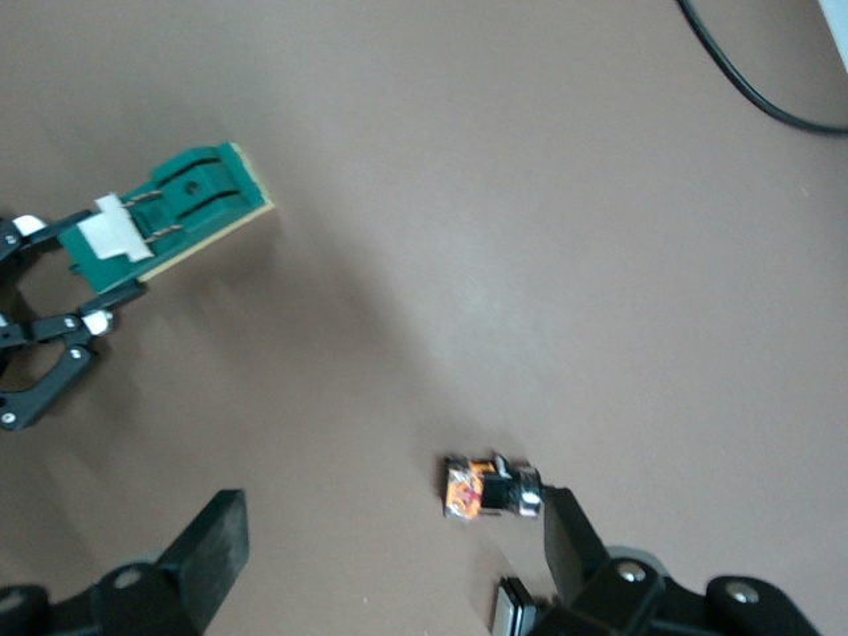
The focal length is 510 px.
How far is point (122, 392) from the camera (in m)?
0.350
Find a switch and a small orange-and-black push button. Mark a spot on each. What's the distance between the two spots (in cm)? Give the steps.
Switch: pixel (178, 211), depth ≈ 29.7 cm
Small orange-and-black push button: pixel (484, 486), depth ≈ 34.7 cm
Gap in the image plane ≈ 25.5 cm
Depth gap = 34.7 - 29.7 = 5.0 cm
Distance = √(gap in the image plane² + depth gap²) = √(25.5² + 5.0²) = 26.0 cm
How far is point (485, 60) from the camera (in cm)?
34.4
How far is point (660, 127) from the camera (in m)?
0.359
